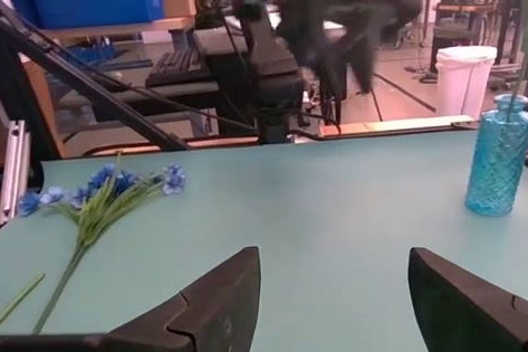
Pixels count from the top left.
1. Which half, top or bottom, does the vase occupy after the frame is given a three-quarter turn clockwise?
top
2. In normalised coordinates running from -1 at the right edge to +1 at the left edge, is the vase's horizontal coordinate negative or positive?
negative
